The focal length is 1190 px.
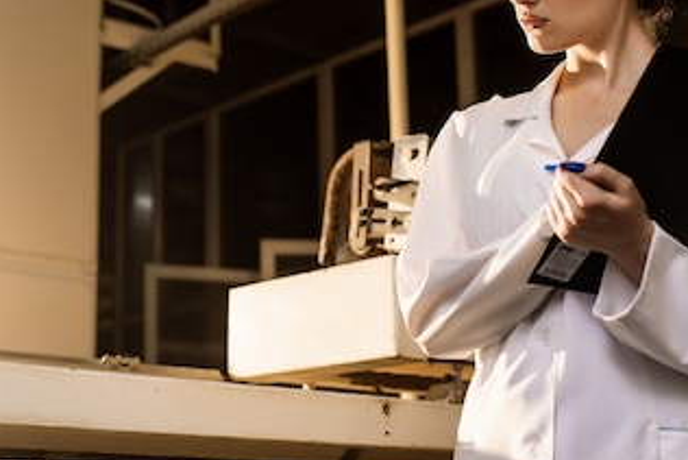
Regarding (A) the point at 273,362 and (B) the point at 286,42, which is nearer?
(A) the point at 273,362

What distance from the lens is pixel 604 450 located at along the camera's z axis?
1.21 meters

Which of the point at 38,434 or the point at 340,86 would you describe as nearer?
the point at 38,434

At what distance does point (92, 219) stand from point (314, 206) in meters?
2.86

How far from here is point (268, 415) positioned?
66.8 inches

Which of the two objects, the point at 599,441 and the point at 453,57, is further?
the point at 453,57

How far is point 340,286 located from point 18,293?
2110mm

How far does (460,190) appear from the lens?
1387 millimetres

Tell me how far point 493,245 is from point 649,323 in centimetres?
19

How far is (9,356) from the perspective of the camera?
1.89 metres

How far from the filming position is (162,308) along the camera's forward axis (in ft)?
20.9

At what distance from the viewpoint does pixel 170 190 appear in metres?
7.25

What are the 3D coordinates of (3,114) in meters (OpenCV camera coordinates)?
(-1.12, -0.38, 3.88)

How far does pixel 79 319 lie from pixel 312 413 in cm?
232

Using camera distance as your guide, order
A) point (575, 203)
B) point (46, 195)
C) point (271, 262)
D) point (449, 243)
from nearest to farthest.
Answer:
point (575, 203) → point (449, 243) → point (46, 195) → point (271, 262)

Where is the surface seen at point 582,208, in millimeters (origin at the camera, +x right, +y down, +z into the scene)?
(218, -20, 1098)

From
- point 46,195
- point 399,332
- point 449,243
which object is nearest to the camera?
point 449,243

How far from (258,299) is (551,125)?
33.3 inches

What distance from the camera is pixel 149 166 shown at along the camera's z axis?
24.5 feet

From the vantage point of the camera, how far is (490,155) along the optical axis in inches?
54.8

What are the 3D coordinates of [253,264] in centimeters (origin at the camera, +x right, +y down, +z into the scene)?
(-54, 21, 700)

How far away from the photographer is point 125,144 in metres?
7.66

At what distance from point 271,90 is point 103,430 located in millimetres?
5578
